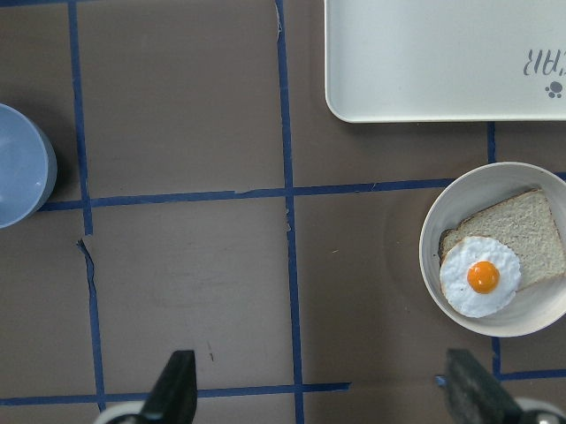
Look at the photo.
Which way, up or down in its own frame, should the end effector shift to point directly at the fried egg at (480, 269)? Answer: down
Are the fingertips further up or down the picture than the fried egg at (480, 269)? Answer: down
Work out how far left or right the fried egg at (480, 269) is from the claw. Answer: right by 20.3 centimeters
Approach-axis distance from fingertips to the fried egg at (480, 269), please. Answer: approximately 29.6 centimeters
